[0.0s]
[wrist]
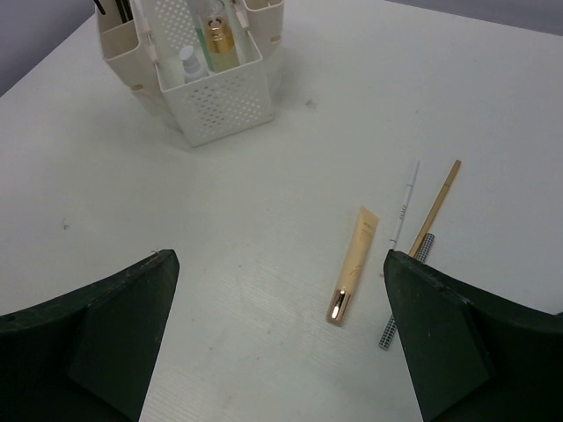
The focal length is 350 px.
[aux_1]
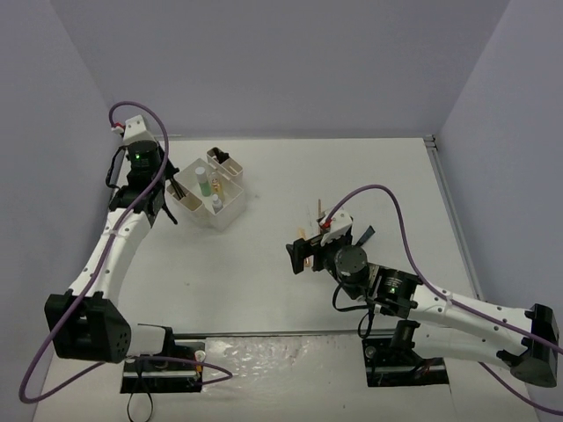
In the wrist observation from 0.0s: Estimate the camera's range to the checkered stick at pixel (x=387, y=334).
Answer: 0.324 m
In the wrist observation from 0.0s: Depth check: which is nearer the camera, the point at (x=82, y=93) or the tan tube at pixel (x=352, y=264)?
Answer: the tan tube at pixel (x=352, y=264)
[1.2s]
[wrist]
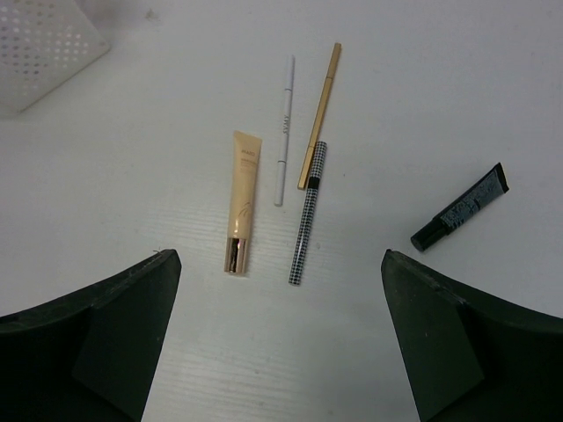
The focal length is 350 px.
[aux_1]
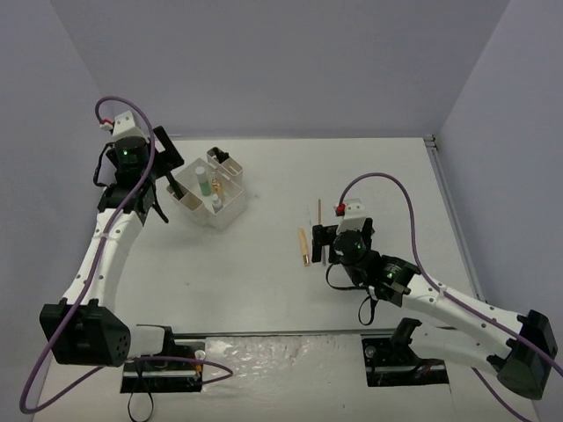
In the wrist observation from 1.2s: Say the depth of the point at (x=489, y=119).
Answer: 0.307 m
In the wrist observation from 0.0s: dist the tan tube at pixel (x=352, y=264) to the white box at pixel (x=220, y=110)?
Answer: 0.242 m
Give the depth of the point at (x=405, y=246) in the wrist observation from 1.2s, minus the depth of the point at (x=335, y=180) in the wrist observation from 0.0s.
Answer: -0.127 m
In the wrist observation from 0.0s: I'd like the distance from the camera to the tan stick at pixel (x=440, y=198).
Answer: 0.386 m
